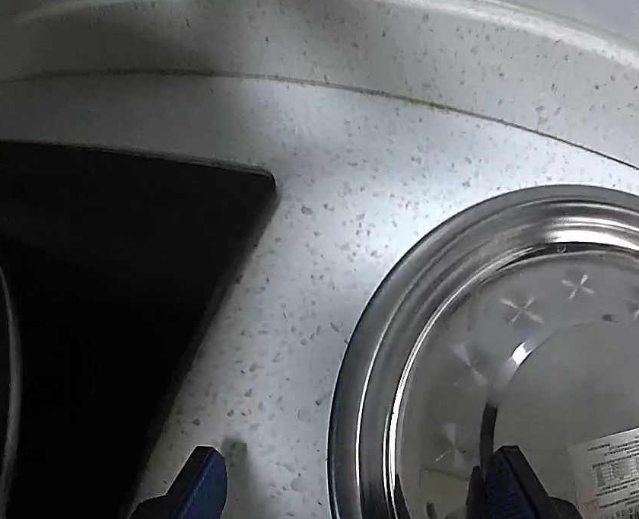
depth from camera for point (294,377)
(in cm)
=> 12.6 cm
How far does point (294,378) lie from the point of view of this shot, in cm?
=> 12.6 cm
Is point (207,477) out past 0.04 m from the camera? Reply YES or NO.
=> YES
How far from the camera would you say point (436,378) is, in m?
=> 0.113 m
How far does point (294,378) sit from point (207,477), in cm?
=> 3.8 cm
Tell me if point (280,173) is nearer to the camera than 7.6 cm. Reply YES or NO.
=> NO
